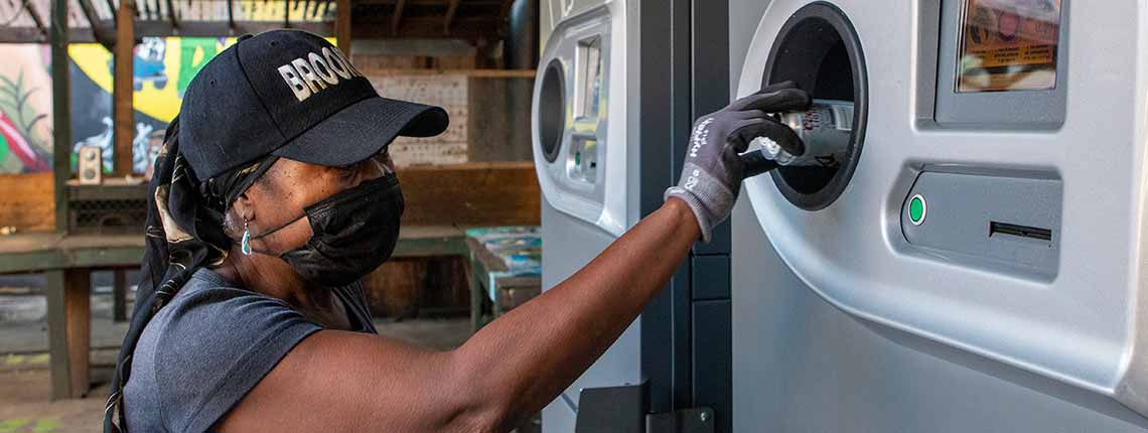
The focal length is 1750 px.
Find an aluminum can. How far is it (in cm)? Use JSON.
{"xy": [815, 135], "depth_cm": 155.9}
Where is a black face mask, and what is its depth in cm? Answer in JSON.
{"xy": [347, 234], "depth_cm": 175.0}
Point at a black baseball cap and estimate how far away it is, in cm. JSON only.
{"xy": [292, 108], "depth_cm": 171.6}
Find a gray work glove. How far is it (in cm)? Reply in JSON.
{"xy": [728, 147], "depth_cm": 157.2}
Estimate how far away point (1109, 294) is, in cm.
122.5
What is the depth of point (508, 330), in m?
1.583
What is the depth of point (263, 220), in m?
1.761
